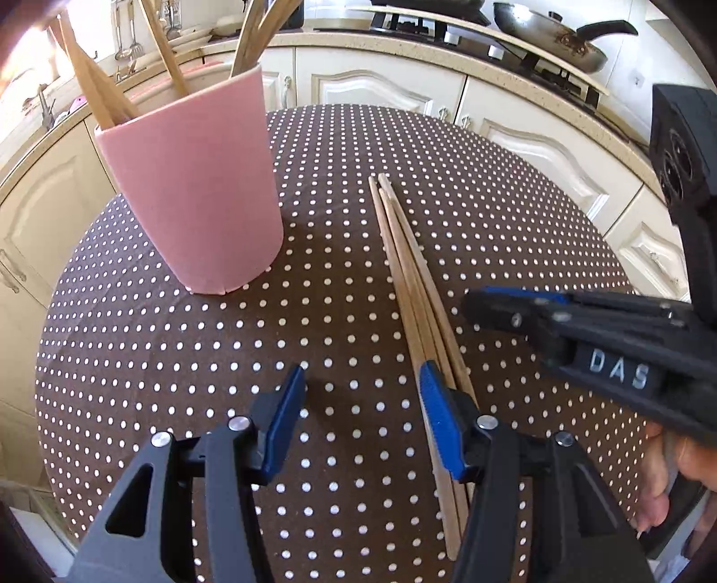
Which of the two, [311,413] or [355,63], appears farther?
[355,63]

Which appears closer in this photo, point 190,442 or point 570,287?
point 190,442

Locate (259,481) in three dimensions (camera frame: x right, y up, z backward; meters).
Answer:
(-0.028, -0.050, -0.060)

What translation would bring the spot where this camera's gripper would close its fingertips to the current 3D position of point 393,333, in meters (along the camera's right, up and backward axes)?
(0.018, 0.017, -0.015)

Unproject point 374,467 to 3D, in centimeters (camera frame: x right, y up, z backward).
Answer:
(0.7, -7.7, -11.0)

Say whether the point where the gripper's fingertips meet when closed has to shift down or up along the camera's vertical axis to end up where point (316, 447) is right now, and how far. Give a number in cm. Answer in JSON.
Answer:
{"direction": "down", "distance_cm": 3.3}

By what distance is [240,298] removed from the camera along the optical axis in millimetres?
148

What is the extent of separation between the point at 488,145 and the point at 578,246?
168 mm

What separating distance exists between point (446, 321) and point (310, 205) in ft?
0.405

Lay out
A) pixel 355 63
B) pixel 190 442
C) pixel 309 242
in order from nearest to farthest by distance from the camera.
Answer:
pixel 190 442 < pixel 309 242 < pixel 355 63

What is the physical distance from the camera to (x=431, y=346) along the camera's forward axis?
0.139 m

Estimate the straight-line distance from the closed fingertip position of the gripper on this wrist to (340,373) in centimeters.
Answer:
1.0

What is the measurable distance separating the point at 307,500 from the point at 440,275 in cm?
14.6

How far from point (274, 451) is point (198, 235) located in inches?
3.79

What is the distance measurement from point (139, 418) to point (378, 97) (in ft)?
2.129

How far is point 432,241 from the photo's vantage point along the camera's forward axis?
0.181 metres

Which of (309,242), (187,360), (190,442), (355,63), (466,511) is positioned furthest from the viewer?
(355,63)

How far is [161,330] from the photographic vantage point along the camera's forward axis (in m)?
0.133

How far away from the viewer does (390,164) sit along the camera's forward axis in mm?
226

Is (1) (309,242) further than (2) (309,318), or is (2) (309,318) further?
(1) (309,242)

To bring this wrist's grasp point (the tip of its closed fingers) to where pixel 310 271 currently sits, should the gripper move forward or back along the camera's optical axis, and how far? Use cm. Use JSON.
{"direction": "forward", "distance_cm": 3.0}

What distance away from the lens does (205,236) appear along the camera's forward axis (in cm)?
11.0

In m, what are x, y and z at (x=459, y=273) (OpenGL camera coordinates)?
(0.063, 0.017, -0.169)

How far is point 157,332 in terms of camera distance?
0.431ft

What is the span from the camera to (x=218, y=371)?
126 mm

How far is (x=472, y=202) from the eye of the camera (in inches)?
8.27

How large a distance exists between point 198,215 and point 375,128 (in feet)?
0.792
